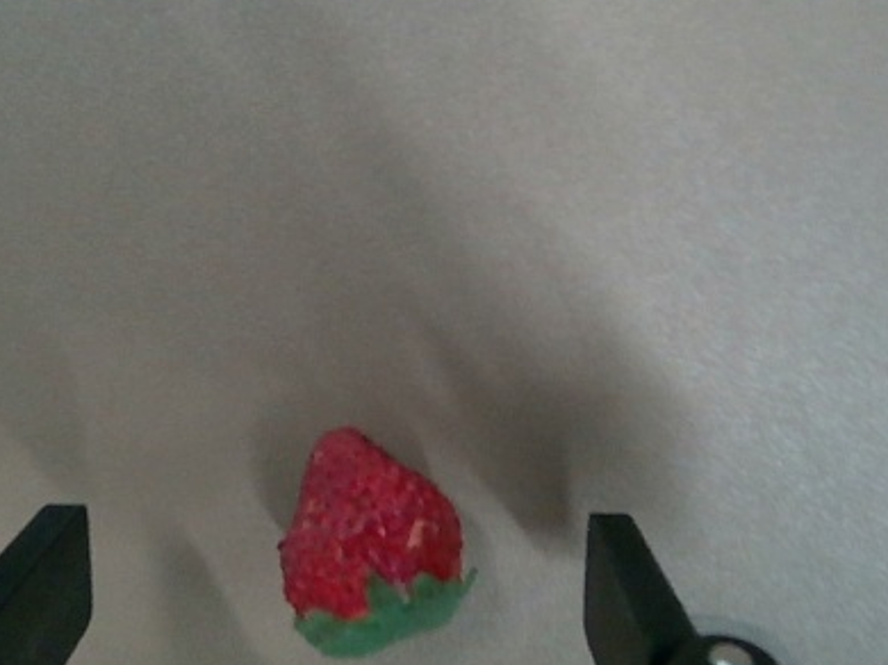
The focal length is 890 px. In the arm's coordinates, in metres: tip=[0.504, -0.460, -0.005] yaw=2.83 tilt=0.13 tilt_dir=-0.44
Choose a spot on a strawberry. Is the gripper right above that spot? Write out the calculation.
Strawberry: at (370, 549)
Where the gripper would land: (338, 564)
Offset right in the picture ≈ 0.009 m
Offset up in the picture ≈ 0.014 m
Picture right, in the arm's axes = (cos(yaw), sin(yaw)) = (cos(2.83), sin(2.83)) = (-0.952, 0.307)
Picture up, in the arm's axes = (-sin(yaw), cos(yaw)) = (-0.307, -0.952)
Move = offset right · picture right + offset up · picture up = 0.009 · (-0.952, 0.307) + 0.014 · (-0.307, -0.952) = (-0.013, -0.011) m
New position = tip + move = (0.504, -0.460) + (-0.013, -0.011) = (0.491, -0.471) m
Length of the move = √((-0.013)² + (-0.011)²) = 0.017 m
Lined up (within 0.02 m)? 0.017 < 0.02, so yes
